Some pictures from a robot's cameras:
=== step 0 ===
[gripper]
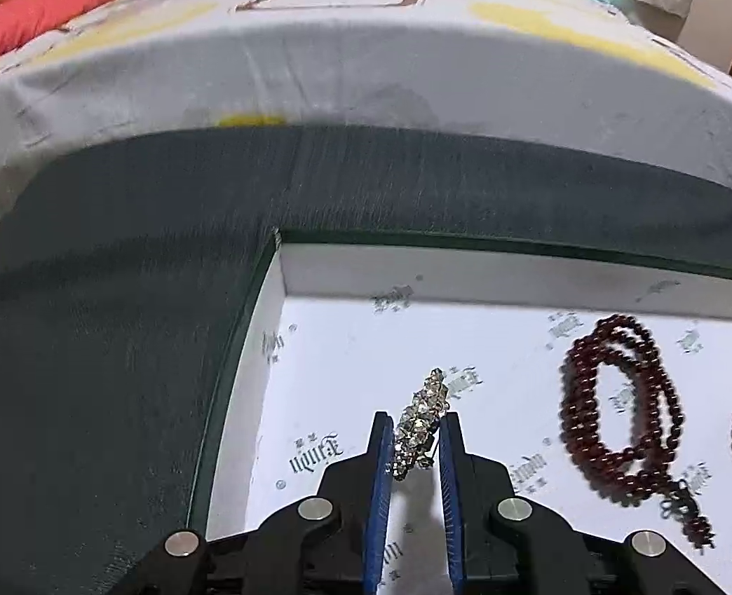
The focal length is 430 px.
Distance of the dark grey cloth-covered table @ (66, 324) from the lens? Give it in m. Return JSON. {"result_m": 0.181}
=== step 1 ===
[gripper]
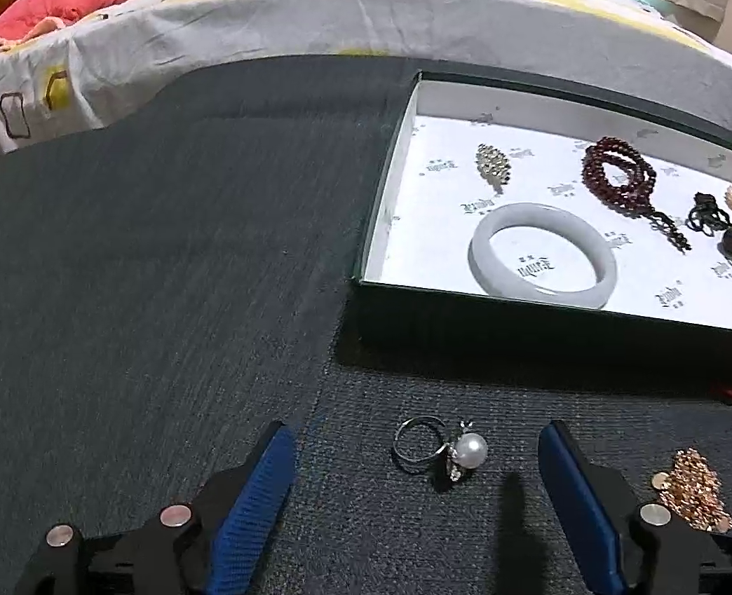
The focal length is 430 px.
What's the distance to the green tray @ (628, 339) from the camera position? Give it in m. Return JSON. {"result_m": 0.128}
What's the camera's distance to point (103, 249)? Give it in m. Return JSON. {"result_m": 0.206}
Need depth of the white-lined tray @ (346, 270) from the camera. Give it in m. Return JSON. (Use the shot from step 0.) {"result_m": 0.176}
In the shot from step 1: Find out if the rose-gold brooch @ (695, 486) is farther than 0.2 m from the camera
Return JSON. {"result": false}
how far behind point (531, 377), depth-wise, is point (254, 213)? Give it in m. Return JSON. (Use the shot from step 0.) {"result_m": 0.087}
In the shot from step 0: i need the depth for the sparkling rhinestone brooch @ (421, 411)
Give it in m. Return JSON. {"result_m": 0.130}
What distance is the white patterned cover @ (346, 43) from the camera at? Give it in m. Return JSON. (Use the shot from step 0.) {"result_m": 0.317}
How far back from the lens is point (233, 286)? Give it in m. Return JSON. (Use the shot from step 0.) {"result_m": 0.200}
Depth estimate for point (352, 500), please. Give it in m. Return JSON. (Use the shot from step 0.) {"result_m": 0.079}
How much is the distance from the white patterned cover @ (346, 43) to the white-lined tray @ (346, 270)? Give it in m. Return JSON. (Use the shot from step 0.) {"result_m": 0.246}
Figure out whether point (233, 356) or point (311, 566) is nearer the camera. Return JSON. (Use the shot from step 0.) {"result": "point (311, 566)"}
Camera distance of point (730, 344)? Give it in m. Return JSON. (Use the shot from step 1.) {"result_m": 0.118}
